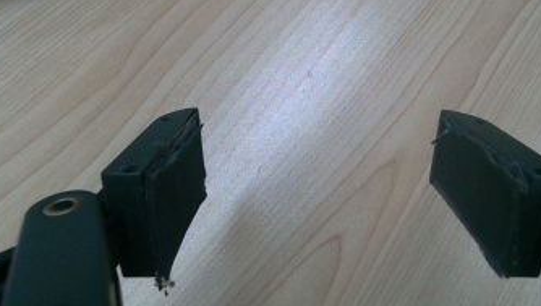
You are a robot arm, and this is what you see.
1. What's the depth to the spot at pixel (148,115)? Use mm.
159mm.
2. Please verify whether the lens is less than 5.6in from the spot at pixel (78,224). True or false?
True.
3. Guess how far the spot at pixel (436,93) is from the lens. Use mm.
157mm.
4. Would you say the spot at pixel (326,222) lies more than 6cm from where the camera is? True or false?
True.
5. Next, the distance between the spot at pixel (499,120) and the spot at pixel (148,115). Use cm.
15.8cm.
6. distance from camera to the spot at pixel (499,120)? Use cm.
15.2cm.
